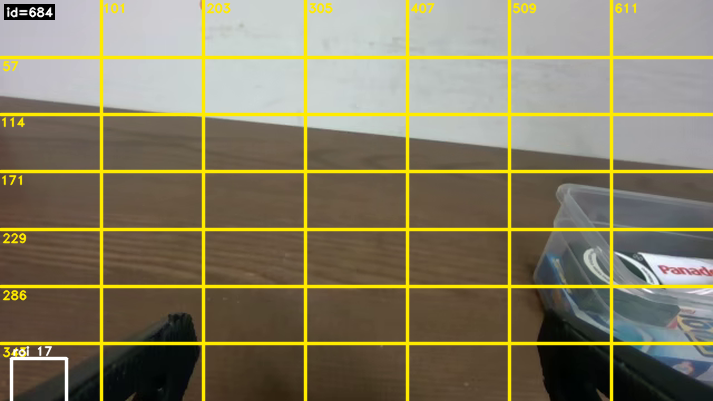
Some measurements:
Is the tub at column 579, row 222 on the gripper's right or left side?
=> Right
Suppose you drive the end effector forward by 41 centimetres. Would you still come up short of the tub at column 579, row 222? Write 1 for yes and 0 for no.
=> 0
